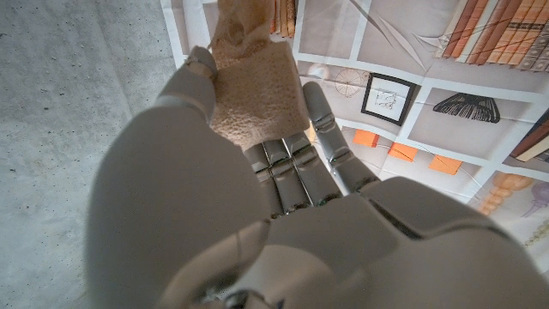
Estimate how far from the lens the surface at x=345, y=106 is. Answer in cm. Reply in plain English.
The depth of the surface at x=345, y=106 is 53.0 cm.
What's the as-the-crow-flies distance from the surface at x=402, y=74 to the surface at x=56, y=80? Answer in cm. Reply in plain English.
Measured in 3D, the distance from the surface at x=402, y=74 to the surface at x=56, y=80 is 95.9 cm.
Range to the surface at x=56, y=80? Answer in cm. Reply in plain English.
The depth at the surface at x=56, y=80 is 57.4 cm.
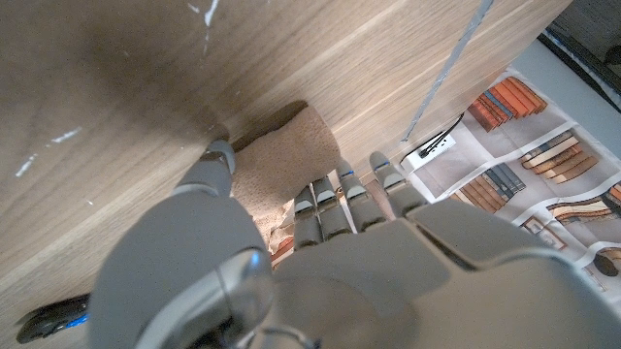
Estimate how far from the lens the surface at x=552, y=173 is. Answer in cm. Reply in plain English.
The depth of the surface at x=552, y=173 is 56.3 cm.
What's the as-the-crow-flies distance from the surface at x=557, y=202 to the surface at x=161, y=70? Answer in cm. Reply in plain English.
Measured in 3D, the distance from the surface at x=557, y=202 to the surface at x=161, y=70 is 89.9 cm.
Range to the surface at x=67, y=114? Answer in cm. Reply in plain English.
The depth at the surface at x=67, y=114 is 8.4 cm.
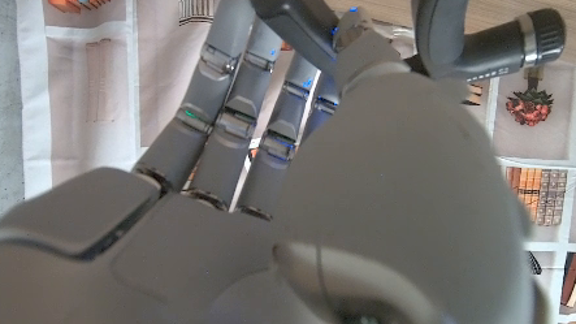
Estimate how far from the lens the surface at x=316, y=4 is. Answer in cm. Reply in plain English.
The depth of the surface at x=316, y=4 is 10.0 cm.
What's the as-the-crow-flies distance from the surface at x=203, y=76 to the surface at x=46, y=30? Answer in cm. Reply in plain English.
Measured in 3D, the distance from the surface at x=203, y=76 to the surface at x=46, y=30 is 55.1 cm.
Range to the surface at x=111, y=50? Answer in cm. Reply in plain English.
The depth at the surface at x=111, y=50 is 47.1 cm.
